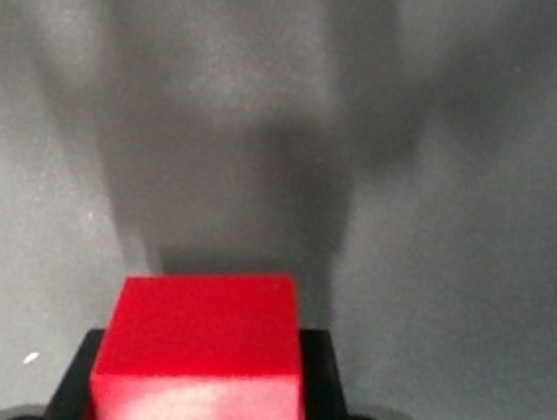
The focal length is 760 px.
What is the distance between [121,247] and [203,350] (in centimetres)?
4.7

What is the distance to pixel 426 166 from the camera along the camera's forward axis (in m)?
0.163

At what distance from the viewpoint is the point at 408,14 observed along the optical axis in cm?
14.3

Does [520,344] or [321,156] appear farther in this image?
[520,344]

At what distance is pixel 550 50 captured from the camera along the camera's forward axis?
5.86 inches

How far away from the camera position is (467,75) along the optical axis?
151 millimetres

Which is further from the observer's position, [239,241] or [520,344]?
[520,344]

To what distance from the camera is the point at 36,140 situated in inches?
6.01

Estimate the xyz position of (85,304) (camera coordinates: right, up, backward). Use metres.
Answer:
(-0.045, -0.021, -0.178)

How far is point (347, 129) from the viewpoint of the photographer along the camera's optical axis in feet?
0.512

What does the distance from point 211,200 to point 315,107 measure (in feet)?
0.100

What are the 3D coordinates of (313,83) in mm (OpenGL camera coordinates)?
(7, 25, -150)

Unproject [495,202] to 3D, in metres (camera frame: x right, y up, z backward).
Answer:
(0.047, 0.002, -0.169)

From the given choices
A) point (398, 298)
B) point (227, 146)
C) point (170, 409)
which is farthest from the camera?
point (398, 298)

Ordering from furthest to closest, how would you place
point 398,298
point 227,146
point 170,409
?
point 398,298, point 227,146, point 170,409

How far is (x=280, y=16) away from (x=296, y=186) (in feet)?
0.126

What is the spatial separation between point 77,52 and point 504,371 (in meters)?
0.131

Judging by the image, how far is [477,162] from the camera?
0.534 feet

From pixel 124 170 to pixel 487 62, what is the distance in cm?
7.6

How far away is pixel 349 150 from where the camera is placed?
0.522 feet

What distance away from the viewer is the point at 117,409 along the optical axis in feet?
0.411
